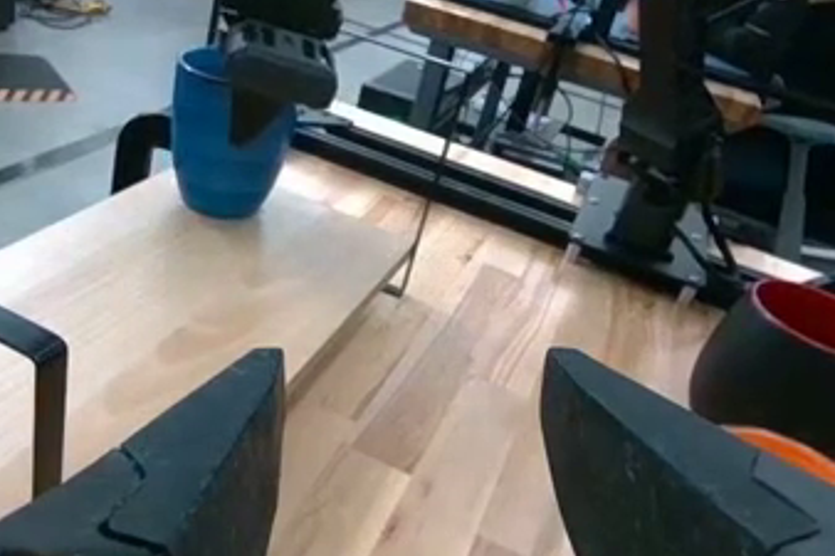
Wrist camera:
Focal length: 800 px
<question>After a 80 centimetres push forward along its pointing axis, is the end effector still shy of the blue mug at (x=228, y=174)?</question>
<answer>no</answer>
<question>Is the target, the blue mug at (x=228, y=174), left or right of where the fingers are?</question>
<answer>left</answer>
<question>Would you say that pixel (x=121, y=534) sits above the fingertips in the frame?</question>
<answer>no</answer>
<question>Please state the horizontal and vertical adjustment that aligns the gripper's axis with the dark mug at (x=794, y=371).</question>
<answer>right by 24.6 centimetres and down by 17.0 centimetres</answer>
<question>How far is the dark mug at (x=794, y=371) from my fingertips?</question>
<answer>43.3 centimetres</answer>
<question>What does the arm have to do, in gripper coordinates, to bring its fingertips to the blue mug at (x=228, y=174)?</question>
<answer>left by 9.5 centimetres, down by 8.3 centimetres and forward by 42.9 centimetres</answer>
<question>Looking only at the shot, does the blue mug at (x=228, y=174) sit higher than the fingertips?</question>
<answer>yes</answer>
